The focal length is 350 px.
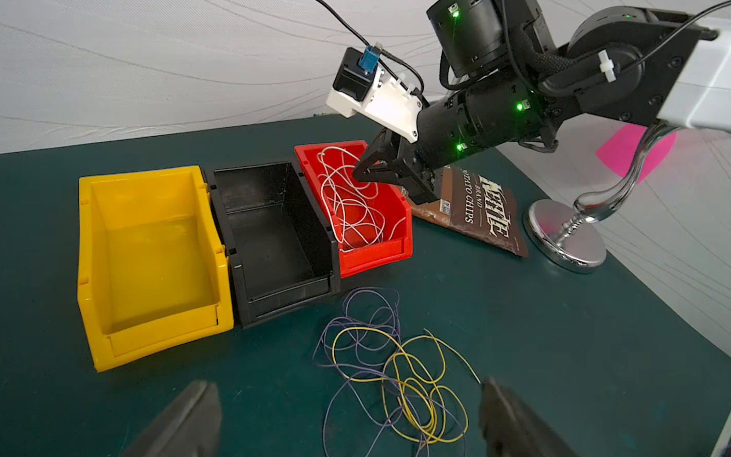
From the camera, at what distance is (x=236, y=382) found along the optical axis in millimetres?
353

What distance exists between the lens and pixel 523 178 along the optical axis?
76.1 cm

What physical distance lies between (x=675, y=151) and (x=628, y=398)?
15.60 inches

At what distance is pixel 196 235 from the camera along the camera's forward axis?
0.433 metres

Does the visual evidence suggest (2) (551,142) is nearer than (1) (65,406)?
Yes

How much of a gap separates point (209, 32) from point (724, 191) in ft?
2.724

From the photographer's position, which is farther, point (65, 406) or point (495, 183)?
point (495, 183)

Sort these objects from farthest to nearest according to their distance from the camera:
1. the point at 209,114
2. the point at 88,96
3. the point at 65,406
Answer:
the point at 209,114 → the point at 88,96 → the point at 65,406

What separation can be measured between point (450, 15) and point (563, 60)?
0.272 ft

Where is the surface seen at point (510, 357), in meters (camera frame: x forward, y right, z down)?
(0.471, 0.186, 0.154)

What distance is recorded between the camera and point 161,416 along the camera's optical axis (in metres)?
0.080

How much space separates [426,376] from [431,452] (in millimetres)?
71

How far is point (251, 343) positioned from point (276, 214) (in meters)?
0.178

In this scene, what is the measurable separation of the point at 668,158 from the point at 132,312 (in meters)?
0.833

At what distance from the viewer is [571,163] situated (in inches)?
28.93

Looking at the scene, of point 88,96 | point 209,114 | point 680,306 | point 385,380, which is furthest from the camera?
point 680,306

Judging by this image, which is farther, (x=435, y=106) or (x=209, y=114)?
(x=209, y=114)

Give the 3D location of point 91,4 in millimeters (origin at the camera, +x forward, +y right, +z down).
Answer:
(385, -328, -251)

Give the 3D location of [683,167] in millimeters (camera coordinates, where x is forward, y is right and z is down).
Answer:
(609, 534, -97)

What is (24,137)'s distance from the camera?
439 millimetres

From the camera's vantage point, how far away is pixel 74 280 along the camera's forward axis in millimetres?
361

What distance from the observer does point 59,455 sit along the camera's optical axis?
0.280 meters

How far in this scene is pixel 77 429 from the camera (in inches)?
11.55
